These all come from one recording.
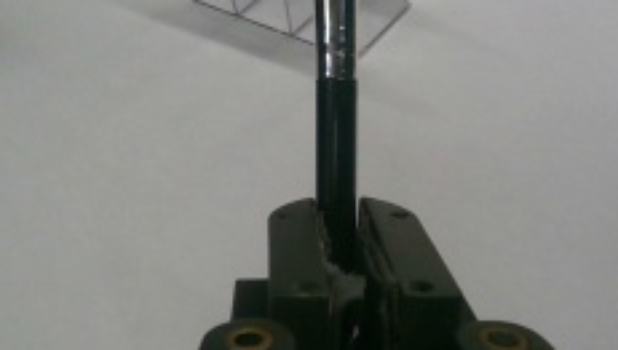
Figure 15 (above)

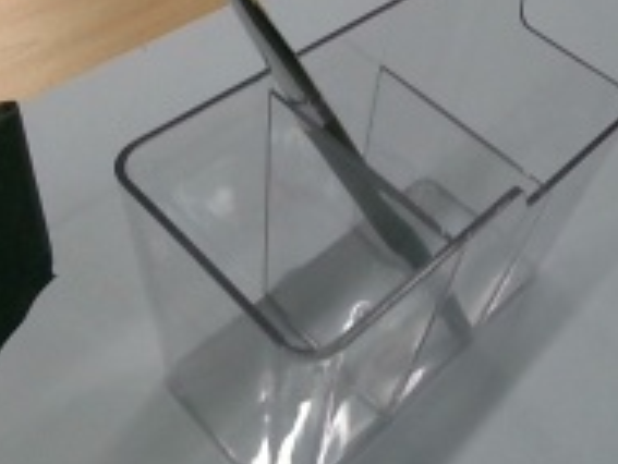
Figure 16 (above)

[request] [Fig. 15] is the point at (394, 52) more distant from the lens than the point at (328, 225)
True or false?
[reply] True
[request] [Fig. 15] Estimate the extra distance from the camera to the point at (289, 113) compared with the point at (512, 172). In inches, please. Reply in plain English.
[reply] by 1.6 inches
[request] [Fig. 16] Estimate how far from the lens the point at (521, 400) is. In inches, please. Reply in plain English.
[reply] Its depth is about 9.0 inches.
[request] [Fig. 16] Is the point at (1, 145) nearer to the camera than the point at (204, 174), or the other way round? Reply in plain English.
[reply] The point at (1, 145) is nearer the lens.
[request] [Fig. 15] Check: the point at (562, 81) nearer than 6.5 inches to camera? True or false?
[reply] False
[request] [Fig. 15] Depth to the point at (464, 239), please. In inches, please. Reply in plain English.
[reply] 9.3 inches, roughly.
